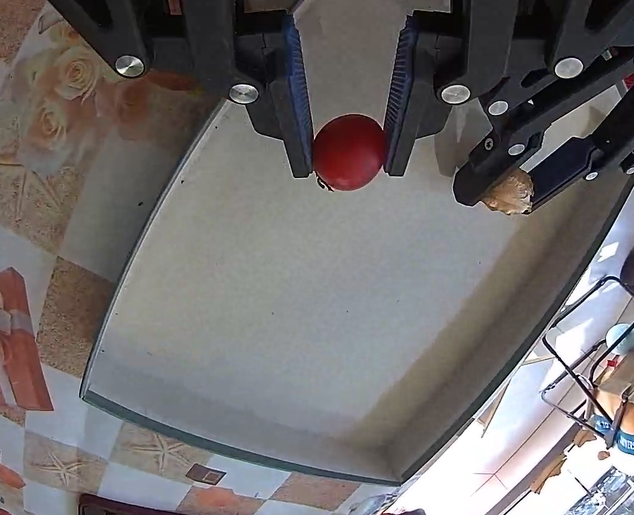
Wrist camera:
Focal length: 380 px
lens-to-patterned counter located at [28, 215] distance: 13cm
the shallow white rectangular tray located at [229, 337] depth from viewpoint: 18cm
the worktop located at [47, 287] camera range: 15cm
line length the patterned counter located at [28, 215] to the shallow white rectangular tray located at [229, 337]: 12cm
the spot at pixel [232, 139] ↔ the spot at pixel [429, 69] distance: 10cm
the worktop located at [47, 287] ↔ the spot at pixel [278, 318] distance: 12cm
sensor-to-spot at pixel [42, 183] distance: 13cm
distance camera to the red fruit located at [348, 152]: 11cm
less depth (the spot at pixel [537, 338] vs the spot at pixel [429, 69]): the spot at pixel [429, 69]
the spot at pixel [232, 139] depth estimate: 15cm
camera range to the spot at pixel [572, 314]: 112cm
